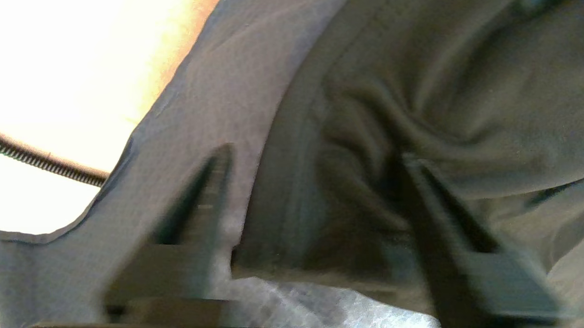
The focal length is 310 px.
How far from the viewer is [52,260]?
0.822ft

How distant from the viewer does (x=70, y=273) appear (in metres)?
0.239

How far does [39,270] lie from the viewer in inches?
9.76

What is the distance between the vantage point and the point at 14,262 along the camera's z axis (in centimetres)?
24.5

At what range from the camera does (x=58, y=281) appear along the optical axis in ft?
0.786

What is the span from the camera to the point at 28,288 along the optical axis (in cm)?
23.8

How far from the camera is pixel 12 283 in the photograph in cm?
23.5

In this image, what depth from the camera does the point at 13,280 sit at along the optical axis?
0.237 m
